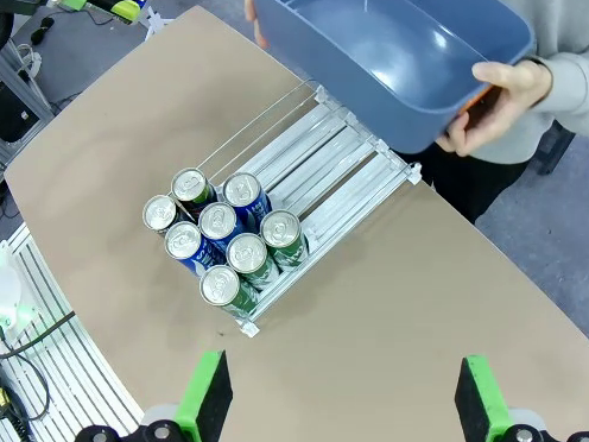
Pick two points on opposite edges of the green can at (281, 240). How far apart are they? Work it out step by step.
Physical span ≈ 4.6 cm
Edges: (269, 248), (301, 230)
Apparent span = √((301 − 269)² + (248 − 230)²) = 37 px
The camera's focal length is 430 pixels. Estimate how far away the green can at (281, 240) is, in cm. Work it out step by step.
Distance from the camera = focal length × physical span ÷ apparent span = 430 × 4.6 ÷ 37 = 53.5 cm
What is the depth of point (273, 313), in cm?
64.6
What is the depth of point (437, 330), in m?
0.631
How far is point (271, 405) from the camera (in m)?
0.605
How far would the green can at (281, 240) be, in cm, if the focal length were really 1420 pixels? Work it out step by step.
Distance from the camera = focal length × physical span ÷ apparent span = 1420 × 4.6 ÷ 37 = 176.5 cm
